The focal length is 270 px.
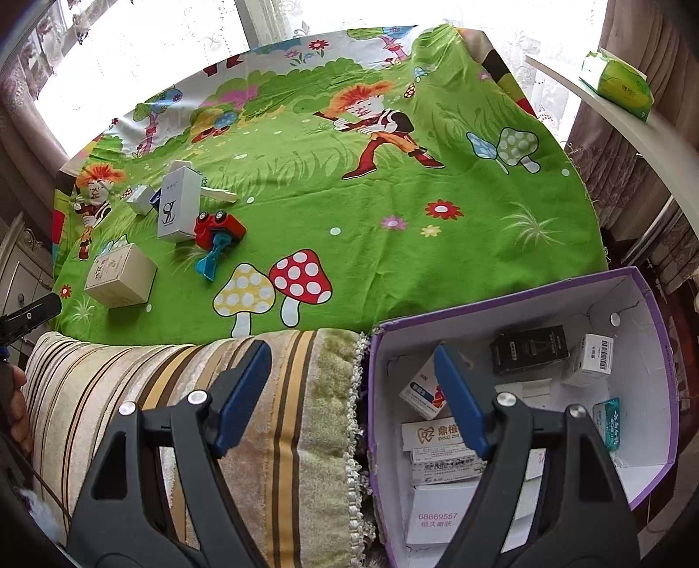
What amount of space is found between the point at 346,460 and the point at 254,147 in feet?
1.37

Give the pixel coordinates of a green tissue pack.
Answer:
[620, 85]

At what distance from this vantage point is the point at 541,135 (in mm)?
221

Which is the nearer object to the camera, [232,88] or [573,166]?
[573,166]

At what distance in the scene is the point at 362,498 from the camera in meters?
0.12

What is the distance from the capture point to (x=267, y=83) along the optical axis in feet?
1.46

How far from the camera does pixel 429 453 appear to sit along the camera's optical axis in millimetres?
199

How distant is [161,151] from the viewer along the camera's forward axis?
1.459 feet

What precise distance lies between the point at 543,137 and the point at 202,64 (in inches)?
29.09

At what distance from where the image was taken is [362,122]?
14.27 inches

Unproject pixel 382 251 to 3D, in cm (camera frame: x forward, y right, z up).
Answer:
(22.7, 2.5, 1.8)

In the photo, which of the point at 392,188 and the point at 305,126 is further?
the point at 305,126

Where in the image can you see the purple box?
[655, 306]

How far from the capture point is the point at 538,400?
0.729 feet

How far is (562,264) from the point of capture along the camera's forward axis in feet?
0.64

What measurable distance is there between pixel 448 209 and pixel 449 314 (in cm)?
10.7

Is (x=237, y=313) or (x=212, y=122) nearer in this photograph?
(x=237, y=313)

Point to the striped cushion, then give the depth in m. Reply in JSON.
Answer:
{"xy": [280, 415], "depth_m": 0.121}

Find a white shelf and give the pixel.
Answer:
(633, 131)

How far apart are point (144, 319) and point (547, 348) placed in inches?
17.12

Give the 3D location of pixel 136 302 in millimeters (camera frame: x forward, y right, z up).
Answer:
(238, -254, -36)
